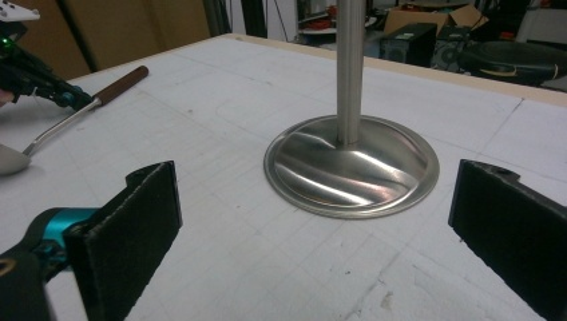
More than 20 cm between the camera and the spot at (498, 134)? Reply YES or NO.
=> YES
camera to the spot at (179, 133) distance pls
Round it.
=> 32 cm
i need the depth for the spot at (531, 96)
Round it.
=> 31 cm
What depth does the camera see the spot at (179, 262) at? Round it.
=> 19 cm
